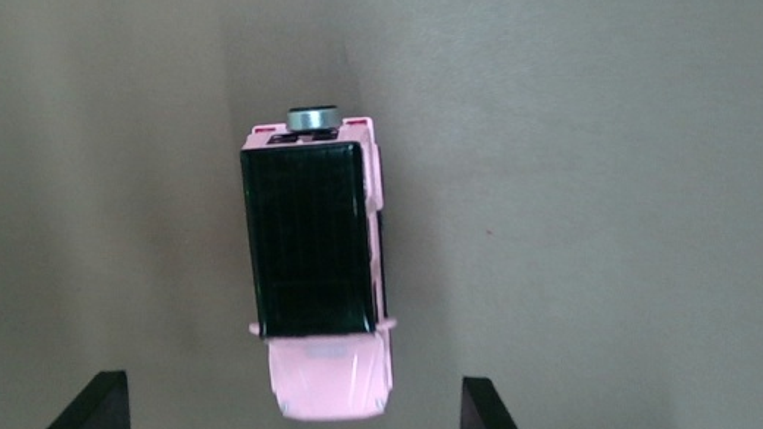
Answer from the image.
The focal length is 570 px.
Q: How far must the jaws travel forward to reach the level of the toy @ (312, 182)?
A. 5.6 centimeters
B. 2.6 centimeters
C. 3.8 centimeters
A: B
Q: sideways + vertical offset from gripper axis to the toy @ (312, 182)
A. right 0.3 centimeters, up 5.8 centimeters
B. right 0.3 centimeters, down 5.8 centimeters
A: A
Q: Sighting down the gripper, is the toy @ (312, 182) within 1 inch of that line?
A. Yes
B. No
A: B
